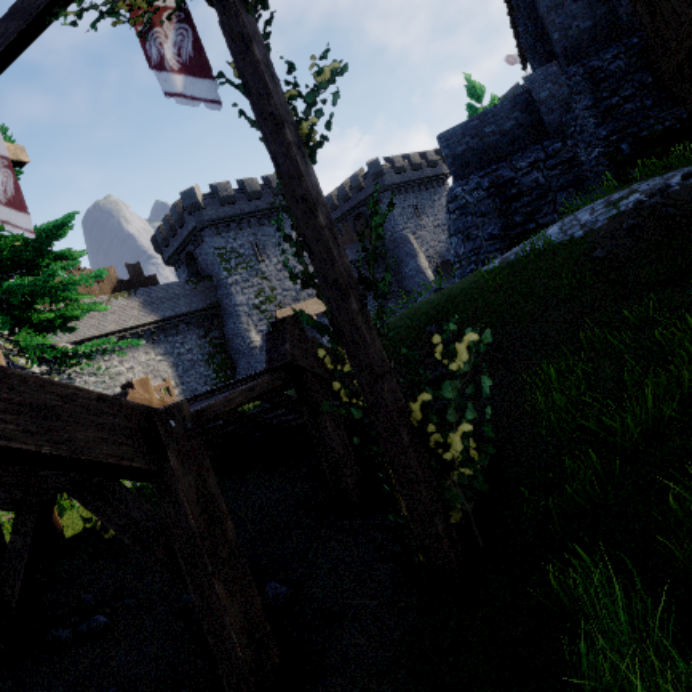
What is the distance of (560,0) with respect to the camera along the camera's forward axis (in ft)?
54.3

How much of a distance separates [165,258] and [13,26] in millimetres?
43328

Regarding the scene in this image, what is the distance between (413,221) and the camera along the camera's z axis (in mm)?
52268

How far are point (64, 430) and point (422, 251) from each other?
167ft

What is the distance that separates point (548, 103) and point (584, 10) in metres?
3.38

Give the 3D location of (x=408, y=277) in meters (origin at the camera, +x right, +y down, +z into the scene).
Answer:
(6.21, -7.05, 51.50)

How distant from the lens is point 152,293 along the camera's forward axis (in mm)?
36823

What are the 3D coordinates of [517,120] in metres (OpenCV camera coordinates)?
(5.76, -7.64, 17.00)

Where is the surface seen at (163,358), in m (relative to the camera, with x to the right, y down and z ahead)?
(-13.31, 0.85, 36.83)

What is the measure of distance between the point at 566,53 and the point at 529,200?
530 centimetres

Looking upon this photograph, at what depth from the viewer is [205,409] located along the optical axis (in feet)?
16.4

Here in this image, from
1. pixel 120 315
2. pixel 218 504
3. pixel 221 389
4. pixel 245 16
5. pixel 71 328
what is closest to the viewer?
pixel 218 504

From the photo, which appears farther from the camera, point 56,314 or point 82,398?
point 56,314

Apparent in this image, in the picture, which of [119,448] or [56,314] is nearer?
[119,448]

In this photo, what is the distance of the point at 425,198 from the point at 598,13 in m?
38.0

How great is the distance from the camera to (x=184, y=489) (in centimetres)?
409

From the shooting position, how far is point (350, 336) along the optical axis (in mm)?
4867

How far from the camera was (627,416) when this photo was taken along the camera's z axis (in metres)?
5.90

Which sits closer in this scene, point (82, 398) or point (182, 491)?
point (82, 398)

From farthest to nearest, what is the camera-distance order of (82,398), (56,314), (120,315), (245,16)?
1. (120,315)
2. (56,314)
3. (245,16)
4. (82,398)

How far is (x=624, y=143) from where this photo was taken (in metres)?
15.6

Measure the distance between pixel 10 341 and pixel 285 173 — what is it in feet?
30.3

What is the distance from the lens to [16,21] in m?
5.82
